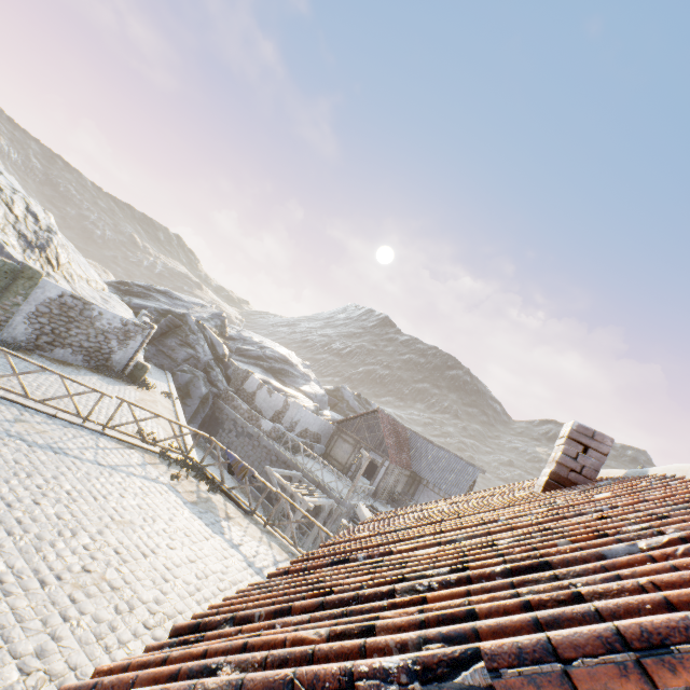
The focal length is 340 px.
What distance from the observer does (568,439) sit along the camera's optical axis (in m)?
5.01

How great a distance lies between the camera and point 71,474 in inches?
332

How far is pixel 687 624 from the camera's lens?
1023 mm

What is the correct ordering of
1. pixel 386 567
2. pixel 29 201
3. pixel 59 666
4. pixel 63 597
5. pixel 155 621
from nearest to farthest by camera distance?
1. pixel 386 567
2. pixel 59 666
3. pixel 63 597
4. pixel 155 621
5. pixel 29 201

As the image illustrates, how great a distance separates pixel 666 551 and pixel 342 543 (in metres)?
3.79

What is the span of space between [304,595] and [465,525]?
2.02 meters

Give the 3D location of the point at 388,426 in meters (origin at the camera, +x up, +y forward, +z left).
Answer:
(-6.56, 27.80, -3.52)

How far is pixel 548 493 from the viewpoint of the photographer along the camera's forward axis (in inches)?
182

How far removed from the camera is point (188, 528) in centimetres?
905

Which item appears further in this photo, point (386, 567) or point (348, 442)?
point (348, 442)

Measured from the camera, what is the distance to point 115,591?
20.0ft

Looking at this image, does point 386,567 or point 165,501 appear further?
point 165,501

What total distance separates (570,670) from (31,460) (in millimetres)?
10842

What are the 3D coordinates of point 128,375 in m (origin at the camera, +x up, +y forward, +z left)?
(-1.65, 18.53, 11.61)

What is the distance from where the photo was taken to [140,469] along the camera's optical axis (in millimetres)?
10547

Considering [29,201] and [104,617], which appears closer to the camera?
[104,617]

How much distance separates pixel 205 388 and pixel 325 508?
45.1 ft

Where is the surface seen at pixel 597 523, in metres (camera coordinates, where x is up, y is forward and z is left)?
(-1.26, 2.43, -1.78)

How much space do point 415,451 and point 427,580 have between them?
3084cm

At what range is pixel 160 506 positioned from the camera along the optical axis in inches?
366

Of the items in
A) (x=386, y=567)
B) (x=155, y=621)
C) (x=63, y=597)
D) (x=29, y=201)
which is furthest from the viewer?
(x=29, y=201)

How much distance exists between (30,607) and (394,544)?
5.65m

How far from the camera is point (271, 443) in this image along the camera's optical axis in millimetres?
23891
